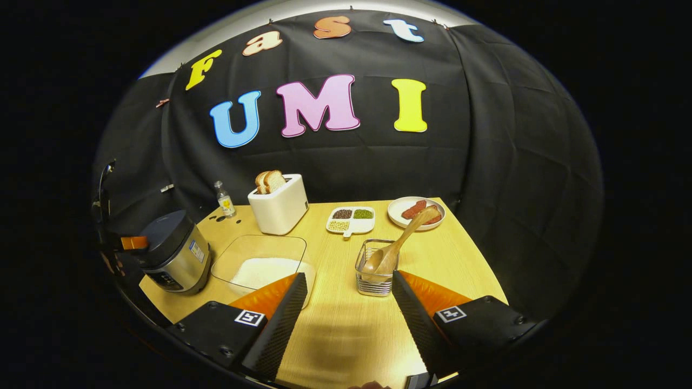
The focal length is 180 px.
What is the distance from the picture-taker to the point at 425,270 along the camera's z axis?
337mm

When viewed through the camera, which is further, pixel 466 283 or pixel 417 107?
pixel 417 107

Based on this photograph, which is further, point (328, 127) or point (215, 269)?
point (328, 127)

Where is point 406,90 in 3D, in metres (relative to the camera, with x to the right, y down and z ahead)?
(0.268, -0.556, 0.601)

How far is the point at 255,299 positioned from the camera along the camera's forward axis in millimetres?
85

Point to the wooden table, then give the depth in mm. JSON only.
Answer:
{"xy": [346, 324], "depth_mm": 233}

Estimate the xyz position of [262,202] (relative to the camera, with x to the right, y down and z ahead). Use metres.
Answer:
(-0.249, 0.012, 0.471)

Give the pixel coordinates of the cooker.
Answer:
[173,259]

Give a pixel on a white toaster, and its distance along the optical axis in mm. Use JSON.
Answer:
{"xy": [278, 205], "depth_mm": 489}

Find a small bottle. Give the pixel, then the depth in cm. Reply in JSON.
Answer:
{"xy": [221, 200], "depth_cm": 61.5}

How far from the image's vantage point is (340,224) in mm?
542

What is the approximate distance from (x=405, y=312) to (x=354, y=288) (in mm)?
256

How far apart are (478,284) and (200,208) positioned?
52.77 inches

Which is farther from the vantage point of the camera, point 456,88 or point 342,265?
point 456,88

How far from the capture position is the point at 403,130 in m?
0.689

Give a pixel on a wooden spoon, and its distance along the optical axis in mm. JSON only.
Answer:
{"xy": [392, 250], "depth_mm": 286}

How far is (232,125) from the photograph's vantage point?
2.046 ft

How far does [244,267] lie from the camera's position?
356 mm

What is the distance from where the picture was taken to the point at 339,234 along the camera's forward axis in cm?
51.2

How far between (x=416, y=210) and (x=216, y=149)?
0.974m

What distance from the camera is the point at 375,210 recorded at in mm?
626

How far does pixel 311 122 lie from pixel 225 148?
46.2 centimetres

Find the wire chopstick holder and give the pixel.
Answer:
(374, 273)
